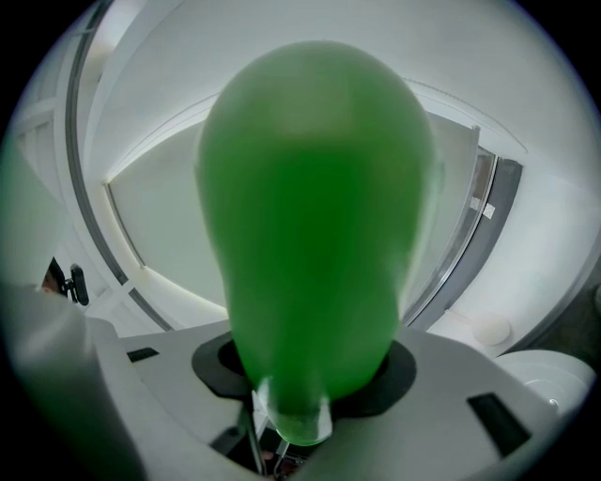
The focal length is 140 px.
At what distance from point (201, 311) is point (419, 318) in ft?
3.80

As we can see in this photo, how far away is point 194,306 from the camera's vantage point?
0.65 m

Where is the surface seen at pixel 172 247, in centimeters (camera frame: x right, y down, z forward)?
(-54.8, 3.4, 47.8)

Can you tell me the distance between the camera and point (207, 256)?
42.7 cm

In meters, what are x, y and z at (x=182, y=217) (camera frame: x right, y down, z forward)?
(-0.381, -0.071, 0.373)

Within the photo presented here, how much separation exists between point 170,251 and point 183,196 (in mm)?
342

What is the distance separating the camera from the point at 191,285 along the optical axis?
58.7 cm

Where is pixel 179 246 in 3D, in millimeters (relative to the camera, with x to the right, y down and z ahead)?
(-477, 28, 455)

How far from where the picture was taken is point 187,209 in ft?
1.16

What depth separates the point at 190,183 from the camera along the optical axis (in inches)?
12.03

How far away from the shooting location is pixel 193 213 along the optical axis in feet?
1.15

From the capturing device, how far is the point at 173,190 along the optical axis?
1.086ft

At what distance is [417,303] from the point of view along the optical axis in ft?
1.94

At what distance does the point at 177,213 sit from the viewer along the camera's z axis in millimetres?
371
